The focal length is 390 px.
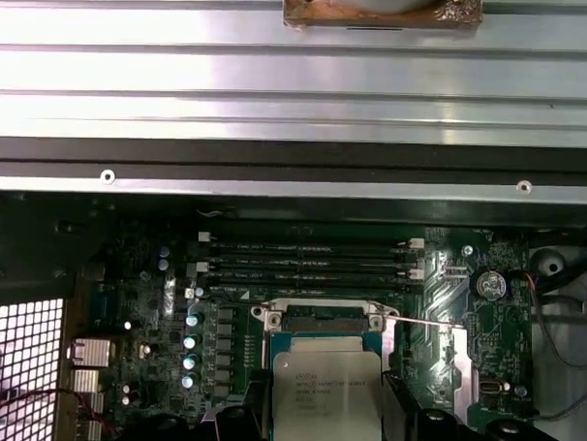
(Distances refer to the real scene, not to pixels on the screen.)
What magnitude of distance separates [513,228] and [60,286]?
0.30 metres

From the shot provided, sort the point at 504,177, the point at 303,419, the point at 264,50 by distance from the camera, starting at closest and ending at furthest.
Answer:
the point at 504,177 < the point at 303,419 < the point at 264,50

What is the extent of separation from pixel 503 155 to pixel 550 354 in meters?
0.22

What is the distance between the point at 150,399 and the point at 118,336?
0.05 m

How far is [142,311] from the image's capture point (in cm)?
27.1

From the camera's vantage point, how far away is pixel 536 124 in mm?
298

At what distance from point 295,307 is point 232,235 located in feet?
0.22

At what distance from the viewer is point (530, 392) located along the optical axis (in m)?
0.25

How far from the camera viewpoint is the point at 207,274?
0.879 ft

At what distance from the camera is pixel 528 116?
29.9cm

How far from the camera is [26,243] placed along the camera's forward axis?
0.17 meters

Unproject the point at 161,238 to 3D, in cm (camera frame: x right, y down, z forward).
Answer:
(-9.5, 1.3, 27.8)

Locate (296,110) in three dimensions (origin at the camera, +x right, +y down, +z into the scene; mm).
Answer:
(3, -88, 309)

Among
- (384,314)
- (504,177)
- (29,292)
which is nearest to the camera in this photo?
(504,177)

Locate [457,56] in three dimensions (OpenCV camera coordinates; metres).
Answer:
(0.132, -0.132, 0.308)

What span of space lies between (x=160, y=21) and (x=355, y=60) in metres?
0.17

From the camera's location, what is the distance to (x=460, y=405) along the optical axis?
0.683ft

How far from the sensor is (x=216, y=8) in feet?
1.05

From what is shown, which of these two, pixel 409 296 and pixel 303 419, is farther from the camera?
pixel 409 296

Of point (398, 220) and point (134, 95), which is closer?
point (398, 220)

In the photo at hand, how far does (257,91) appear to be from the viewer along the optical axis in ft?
1.02

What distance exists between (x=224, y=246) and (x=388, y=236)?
0.381 feet

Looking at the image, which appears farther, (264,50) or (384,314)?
(264,50)
